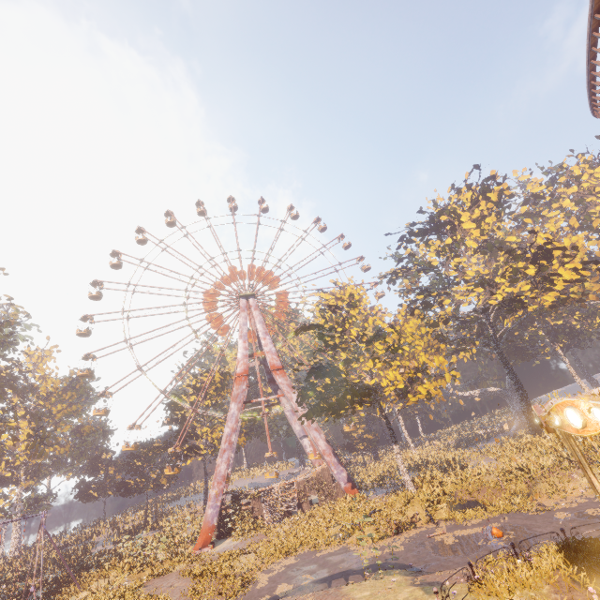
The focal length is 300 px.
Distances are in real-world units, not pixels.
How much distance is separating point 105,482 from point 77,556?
689 inches

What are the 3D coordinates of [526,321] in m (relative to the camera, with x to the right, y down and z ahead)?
(36.13, 3.37, 47.88)

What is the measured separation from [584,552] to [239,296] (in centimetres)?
3833

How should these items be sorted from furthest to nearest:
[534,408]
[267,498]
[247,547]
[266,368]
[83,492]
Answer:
1. [83,492]
2. [266,368]
3. [267,498]
4. [247,547]
5. [534,408]

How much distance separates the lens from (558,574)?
28.2 ft

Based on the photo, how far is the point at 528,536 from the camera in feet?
48.1

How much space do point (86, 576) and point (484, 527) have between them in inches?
1290

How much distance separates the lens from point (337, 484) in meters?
33.3

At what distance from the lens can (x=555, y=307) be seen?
33.2 meters

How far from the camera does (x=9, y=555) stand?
43.7 metres

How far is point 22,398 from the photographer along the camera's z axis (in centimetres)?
5372

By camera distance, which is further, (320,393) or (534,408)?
(320,393)

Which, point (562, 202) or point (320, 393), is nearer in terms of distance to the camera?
point (320, 393)

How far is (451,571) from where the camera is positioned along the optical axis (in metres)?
13.0

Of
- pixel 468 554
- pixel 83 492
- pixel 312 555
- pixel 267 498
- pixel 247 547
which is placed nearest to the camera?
pixel 468 554

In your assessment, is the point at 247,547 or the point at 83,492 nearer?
the point at 247,547

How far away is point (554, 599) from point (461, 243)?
35607 mm

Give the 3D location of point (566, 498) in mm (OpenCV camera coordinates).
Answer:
(16462, 12238, 18516)

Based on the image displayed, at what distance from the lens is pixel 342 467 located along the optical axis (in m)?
32.0

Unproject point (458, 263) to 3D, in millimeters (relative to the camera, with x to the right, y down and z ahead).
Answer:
(19532, -4437, 36875)

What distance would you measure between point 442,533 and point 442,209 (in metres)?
32.1

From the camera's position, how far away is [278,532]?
86.1 feet

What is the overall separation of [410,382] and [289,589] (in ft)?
65.6
